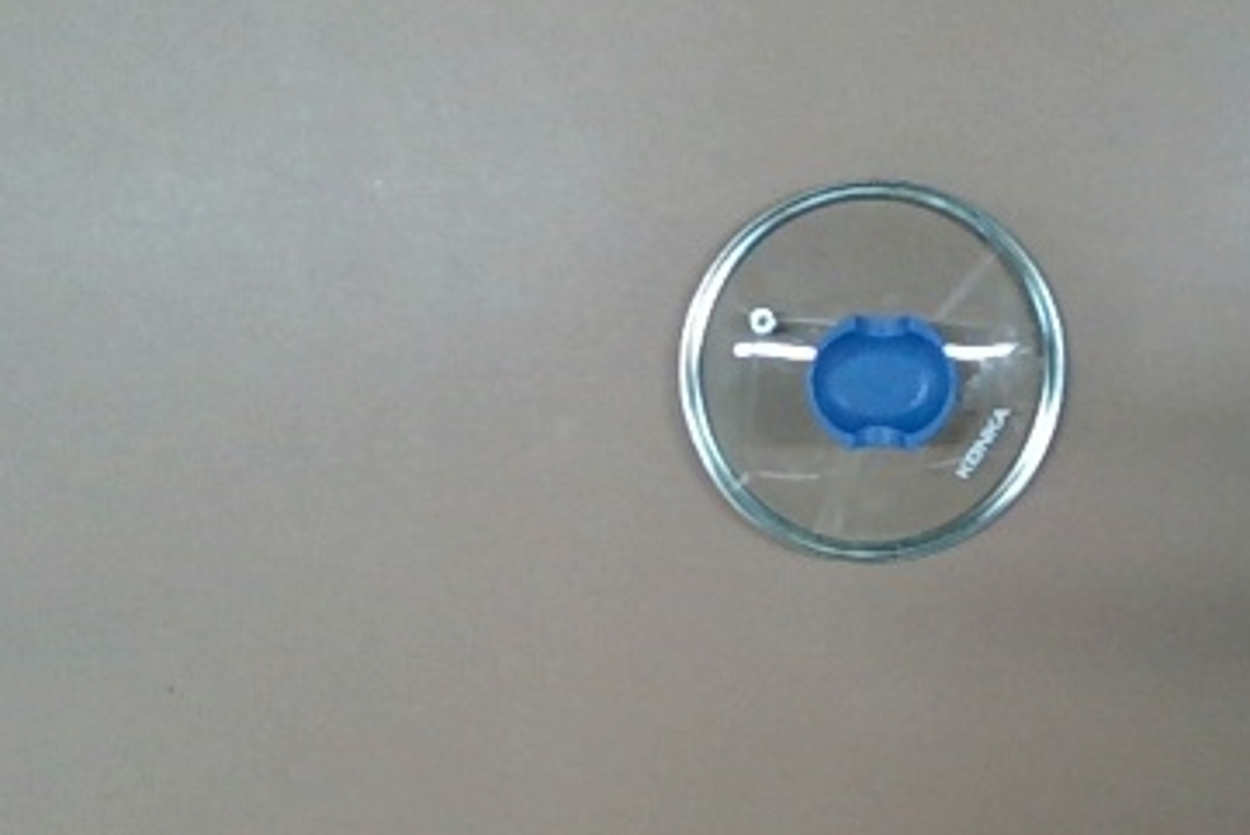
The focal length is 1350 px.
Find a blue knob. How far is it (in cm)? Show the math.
Position in the image: (884, 379)
Endpoints: (808, 382), (957, 382)
Apparent span = 957 − 808 = 149 px
True span ≈ 6.2 cm
Depth = focal length × true span ÷ apparent span = 1350 × 6.2 ÷ 149 = 56.2 cm
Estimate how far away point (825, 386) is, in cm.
56.1
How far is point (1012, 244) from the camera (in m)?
0.60
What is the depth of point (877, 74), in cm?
59.4
